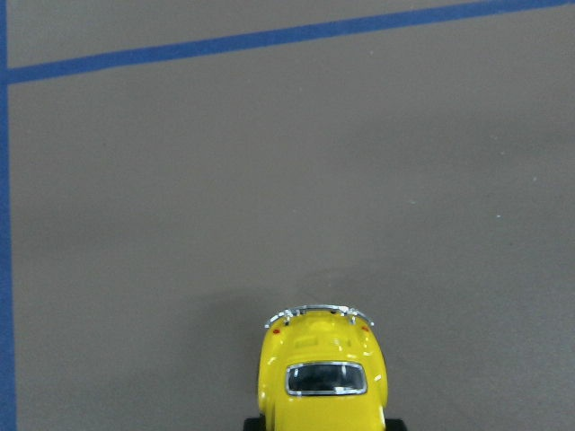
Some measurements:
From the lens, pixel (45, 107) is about 264 millimetres away.
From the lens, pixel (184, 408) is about 213 millimetres away.
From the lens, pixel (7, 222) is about 246 millimetres away.
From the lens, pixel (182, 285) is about 232 millimetres away.
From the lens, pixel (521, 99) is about 257 millimetres away.
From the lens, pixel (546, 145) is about 249 millimetres away.
